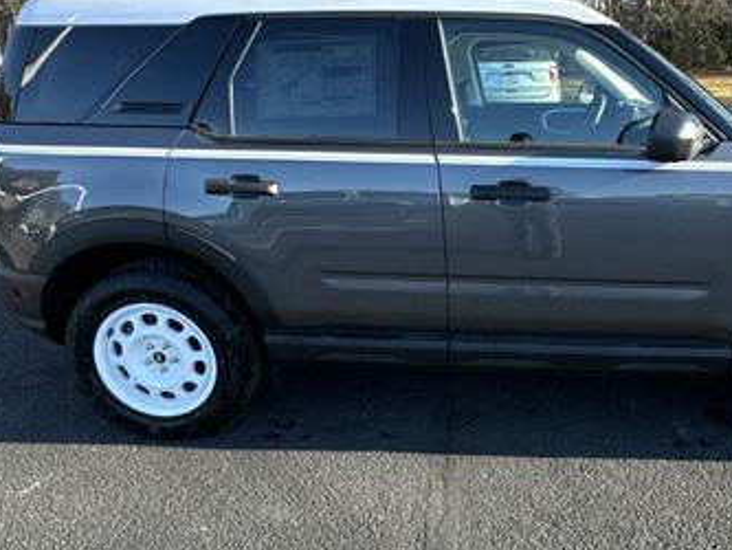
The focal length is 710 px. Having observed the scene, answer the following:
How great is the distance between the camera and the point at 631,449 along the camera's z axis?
113 inches

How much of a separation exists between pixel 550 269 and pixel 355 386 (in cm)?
129

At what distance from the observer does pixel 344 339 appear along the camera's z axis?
3.06 m

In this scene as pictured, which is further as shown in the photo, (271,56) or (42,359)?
(42,359)

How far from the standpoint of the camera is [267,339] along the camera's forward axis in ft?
10.3

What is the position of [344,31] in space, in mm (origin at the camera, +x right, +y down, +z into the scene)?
(-84, -982, 2840)

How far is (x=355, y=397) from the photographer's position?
3.50 m

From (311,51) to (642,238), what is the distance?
1.52 m

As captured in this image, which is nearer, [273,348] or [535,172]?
[535,172]

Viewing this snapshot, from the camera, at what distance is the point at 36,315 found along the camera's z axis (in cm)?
343

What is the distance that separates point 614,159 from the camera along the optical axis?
256 centimetres

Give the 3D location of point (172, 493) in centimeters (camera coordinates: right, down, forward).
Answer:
(-70, 81, 293)

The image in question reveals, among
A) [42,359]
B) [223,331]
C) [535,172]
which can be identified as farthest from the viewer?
[42,359]

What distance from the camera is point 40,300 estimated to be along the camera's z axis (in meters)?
3.37

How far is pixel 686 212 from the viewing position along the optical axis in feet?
8.21

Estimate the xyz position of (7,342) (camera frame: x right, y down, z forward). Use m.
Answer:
(-1.97, 0.35, 4.42)

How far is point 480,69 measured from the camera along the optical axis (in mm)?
2821

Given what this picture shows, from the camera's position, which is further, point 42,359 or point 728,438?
point 42,359

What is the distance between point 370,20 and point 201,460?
1.91 meters

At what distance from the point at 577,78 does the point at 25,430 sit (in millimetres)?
2843

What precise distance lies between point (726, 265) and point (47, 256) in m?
2.77

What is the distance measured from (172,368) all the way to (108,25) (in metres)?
1.47

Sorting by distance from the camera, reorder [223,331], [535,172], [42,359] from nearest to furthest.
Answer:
[535,172]
[223,331]
[42,359]
